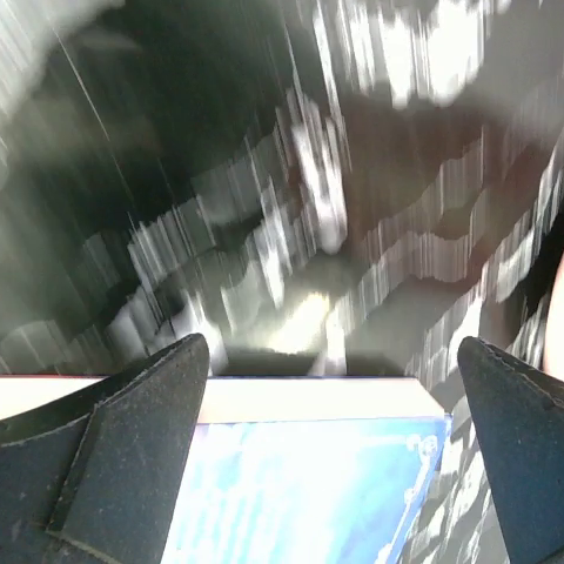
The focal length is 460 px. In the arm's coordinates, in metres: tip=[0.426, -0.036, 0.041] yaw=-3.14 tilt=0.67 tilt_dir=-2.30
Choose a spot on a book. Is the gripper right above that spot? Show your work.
Book: at (308, 469)
Where the gripper would land: (298, 308)
Error right in the picture ~ -0.009 m, ignoring height (the point only appears right of the landing spot because of the viewpoint)
Error up in the picture ~ -0.052 m
Picture right, in the arm's axes = (cos(yaw), sin(yaw)) = (cos(-3.14), sin(-3.14)) = (-1.000, -0.002)
Picture up, in the arm's axes = (-sin(yaw), cos(yaw)) = (0.002, -1.000)
Move = error right * picture right + error up * picture up = -0.009 * (-1.000, -0.002) + (-0.052) * (0.002, -1.000) = (0.009, 0.052) m
Goal = tip + move = (0.426, -0.036) + (0.009, 0.052) = (0.435, 0.016) m
Distance to move = sqrt(0.009**2 + 0.052**2) = 0.053 m
Lined up (within 0.02 m)? 0.053 >= 0.02, so no
